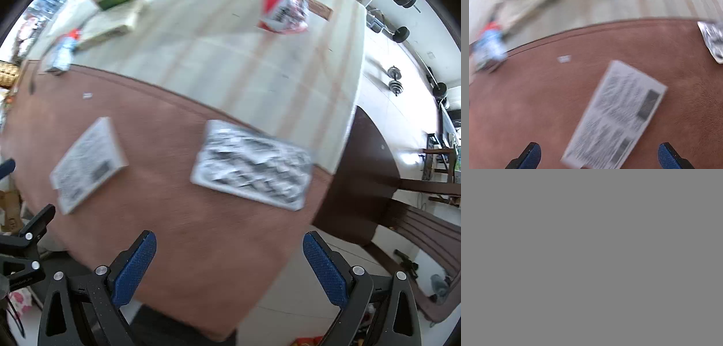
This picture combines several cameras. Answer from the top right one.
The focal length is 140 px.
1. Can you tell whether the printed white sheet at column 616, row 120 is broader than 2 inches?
Yes
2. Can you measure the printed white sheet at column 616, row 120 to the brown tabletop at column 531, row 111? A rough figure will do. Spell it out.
Five inches
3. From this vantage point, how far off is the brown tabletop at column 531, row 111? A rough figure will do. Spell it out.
Eight inches
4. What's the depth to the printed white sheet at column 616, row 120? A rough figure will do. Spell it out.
Seven inches
